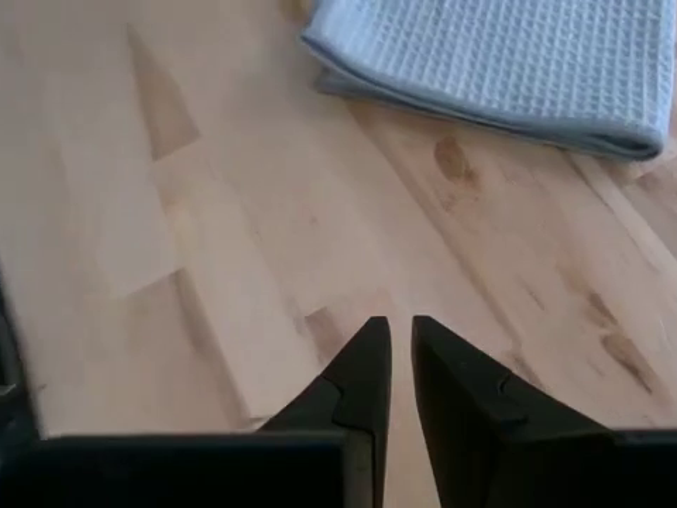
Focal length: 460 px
- Compare the depth of the surface at (531, 473) and the surface at (288, 378); which is closer to the camera? Use a full sentence.
- Measured from the camera, the closer of the surface at (531, 473) and the surface at (288, 378) is the surface at (531, 473).
- Please report the distance between the lens and the surface at (552, 401). Use a full sentence.
- The distance from the camera to the surface at (552, 401) is 0.065 m.
- The surface at (343, 58) or the surface at (389, 431): which one is nearer the camera? Use a full sentence.
- Between the surface at (343, 58) and the surface at (389, 431), the one closer to the camera is the surface at (389, 431).
- Could you estimate how far the surface at (302, 316) is from the camera? Use a full sentence.
- The surface at (302, 316) appears at a camera distance of 0.231 m.
- depth of the surface at (672, 172)
Use a full sentence.
- Measured from the camera, the surface at (672, 172) is 0.231 m away.
